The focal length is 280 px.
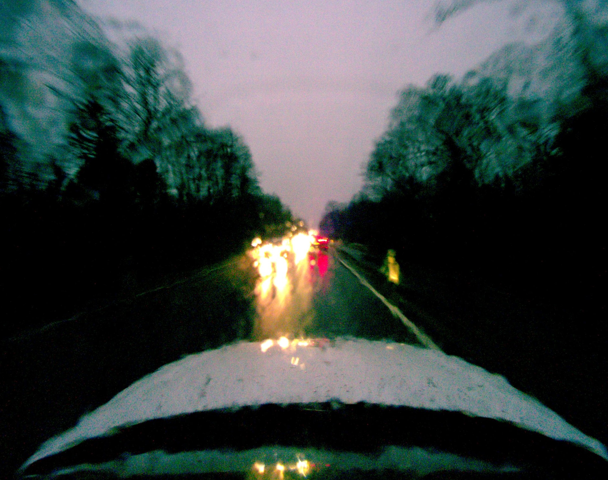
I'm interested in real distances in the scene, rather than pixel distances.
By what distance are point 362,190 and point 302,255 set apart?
16.5 meters

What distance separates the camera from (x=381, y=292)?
7.09m

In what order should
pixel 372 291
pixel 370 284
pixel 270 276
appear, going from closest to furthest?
pixel 372 291
pixel 370 284
pixel 270 276

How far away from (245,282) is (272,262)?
13536 mm

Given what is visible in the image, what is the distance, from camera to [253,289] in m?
7.95

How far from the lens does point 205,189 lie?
32766 millimetres

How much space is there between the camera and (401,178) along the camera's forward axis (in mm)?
32273

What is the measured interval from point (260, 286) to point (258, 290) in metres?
0.52

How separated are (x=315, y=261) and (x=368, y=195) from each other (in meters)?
15.4

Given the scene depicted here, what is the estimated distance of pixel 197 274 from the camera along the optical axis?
12.3m

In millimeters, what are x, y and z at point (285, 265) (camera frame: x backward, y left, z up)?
(-23102, 1541, -2126)

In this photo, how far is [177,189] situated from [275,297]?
33415mm

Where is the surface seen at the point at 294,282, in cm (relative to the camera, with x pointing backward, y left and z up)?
(-914, 33, -136)

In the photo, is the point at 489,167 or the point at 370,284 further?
the point at 489,167

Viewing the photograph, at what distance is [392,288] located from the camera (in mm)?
8203

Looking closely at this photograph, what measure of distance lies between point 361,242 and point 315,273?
36218 mm

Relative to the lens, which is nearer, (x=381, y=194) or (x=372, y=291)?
(x=372, y=291)

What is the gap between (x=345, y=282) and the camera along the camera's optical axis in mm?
9019

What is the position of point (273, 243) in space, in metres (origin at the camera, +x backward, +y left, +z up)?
(-23.05, 2.49, -0.31)

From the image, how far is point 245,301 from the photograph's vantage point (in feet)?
21.9

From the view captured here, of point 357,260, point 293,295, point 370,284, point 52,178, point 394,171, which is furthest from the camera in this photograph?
point 394,171

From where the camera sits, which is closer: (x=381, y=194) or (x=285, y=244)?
(x=285, y=244)

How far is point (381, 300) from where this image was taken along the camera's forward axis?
6689mm
